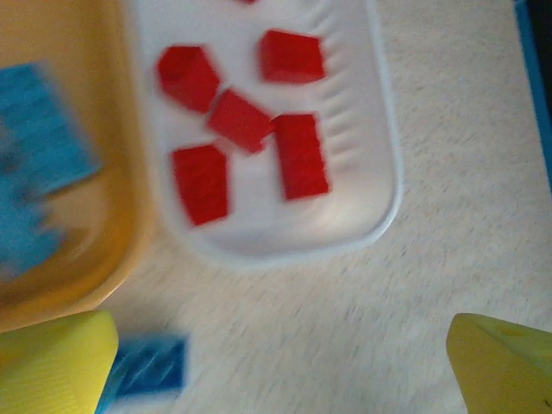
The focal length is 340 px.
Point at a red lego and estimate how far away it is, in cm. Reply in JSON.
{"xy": [188, 77], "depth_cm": 20.4}
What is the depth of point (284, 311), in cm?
25.1
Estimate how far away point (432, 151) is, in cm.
35.5
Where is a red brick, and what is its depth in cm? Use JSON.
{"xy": [238, 120], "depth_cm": 23.0}
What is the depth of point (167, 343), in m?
0.188
